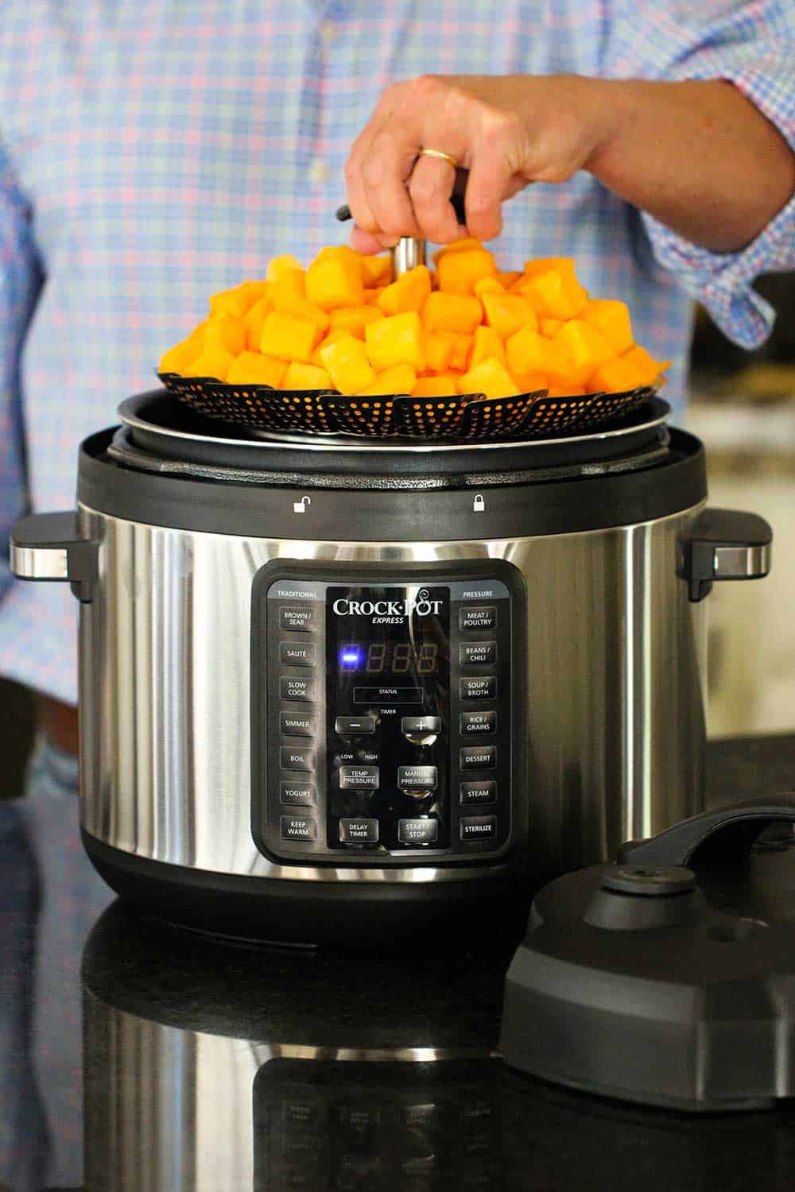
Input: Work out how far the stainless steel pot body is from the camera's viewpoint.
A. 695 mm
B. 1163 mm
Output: B
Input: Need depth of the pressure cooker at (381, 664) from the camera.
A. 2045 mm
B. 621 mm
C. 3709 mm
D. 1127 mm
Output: D
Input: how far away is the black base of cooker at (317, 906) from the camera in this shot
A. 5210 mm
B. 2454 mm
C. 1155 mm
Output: C
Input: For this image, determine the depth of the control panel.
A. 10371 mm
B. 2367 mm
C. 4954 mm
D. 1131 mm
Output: D
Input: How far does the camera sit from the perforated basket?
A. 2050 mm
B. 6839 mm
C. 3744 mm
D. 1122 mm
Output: D
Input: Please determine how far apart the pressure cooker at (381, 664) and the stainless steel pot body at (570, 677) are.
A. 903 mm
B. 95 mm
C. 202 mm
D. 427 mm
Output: B
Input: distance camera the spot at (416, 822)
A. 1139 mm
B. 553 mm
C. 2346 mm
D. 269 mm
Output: A
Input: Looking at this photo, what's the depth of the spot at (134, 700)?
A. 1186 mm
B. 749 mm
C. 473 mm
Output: A
